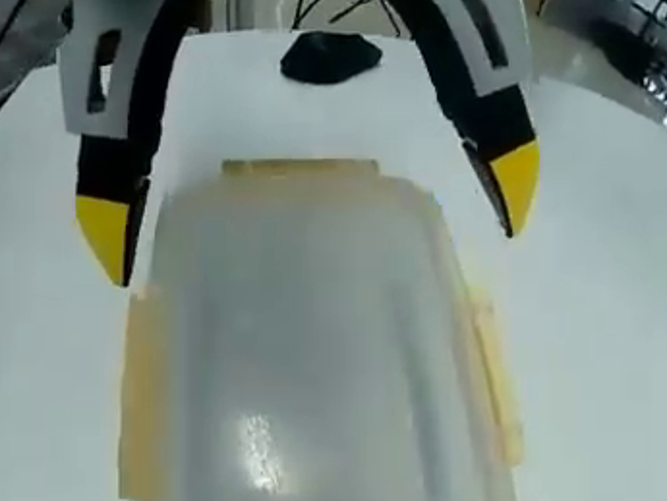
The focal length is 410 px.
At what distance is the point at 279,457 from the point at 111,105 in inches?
5.65

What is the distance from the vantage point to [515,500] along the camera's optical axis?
0.517 feet

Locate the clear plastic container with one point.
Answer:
(314, 430)

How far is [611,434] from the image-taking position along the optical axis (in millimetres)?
184

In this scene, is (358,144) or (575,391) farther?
(358,144)

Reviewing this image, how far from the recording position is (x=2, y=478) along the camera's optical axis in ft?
0.422

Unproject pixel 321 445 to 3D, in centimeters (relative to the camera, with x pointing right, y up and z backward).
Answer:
(-0.5, -8.0, -15.5)

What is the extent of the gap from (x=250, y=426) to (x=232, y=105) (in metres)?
0.251

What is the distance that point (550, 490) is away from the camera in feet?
0.532

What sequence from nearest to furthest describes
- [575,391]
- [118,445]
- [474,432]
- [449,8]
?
[449,8] < [118,445] < [474,432] < [575,391]

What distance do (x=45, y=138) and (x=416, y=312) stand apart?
1.072 feet

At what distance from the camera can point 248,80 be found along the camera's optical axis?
1.111ft

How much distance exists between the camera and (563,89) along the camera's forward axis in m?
0.454

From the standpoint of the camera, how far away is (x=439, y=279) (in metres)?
0.229

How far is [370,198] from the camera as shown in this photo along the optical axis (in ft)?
0.854

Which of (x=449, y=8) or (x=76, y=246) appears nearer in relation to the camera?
(x=449, y=8)

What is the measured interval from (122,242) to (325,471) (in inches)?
4.74

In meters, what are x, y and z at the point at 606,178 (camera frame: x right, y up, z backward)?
(0.270, 0.087, -0.341)
